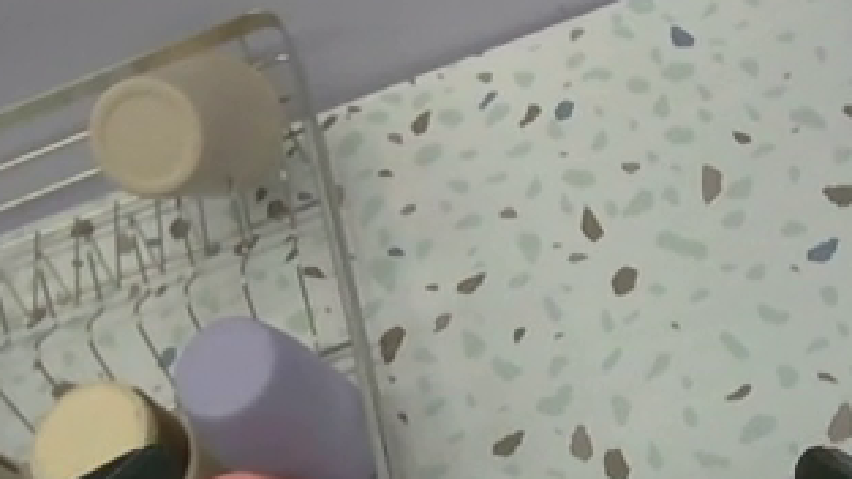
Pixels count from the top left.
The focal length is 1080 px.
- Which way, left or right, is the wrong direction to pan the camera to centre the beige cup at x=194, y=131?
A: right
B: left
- A
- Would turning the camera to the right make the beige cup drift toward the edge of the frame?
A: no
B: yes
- B
